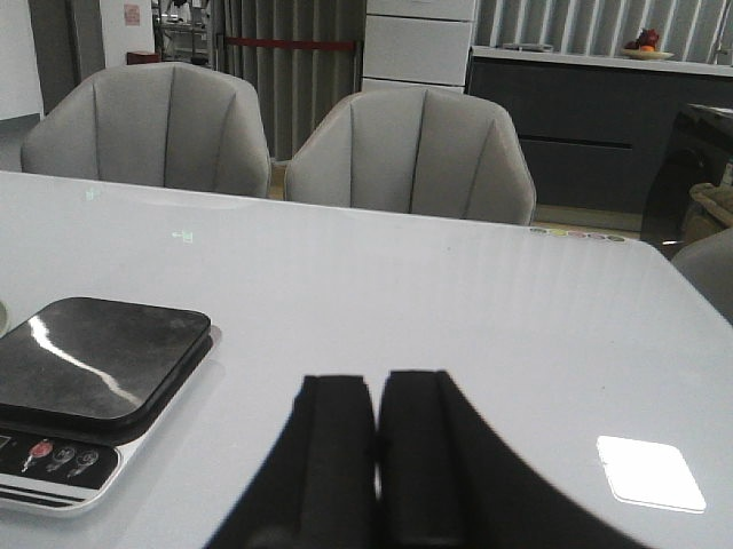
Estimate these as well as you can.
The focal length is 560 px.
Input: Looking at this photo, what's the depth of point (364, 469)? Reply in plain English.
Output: Around 94mm.
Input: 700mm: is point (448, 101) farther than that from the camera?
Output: Yes.
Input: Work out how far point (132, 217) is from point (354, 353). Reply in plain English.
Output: Just about 442mm.
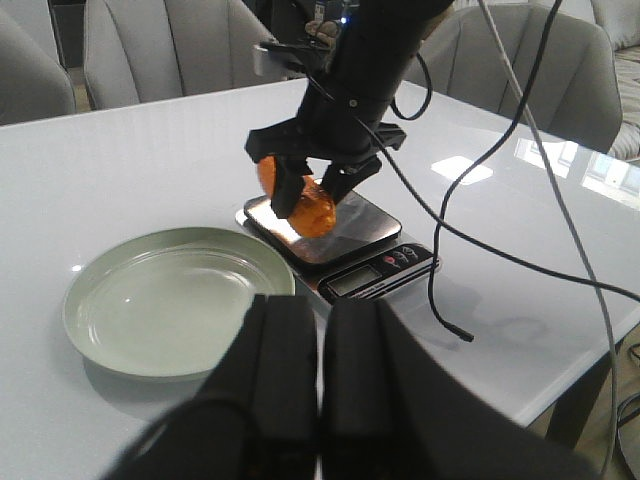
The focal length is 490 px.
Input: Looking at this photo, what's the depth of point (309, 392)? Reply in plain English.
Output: Around 79mm.
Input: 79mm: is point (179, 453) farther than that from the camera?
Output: No.
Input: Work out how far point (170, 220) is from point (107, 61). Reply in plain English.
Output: Just about 653mm.
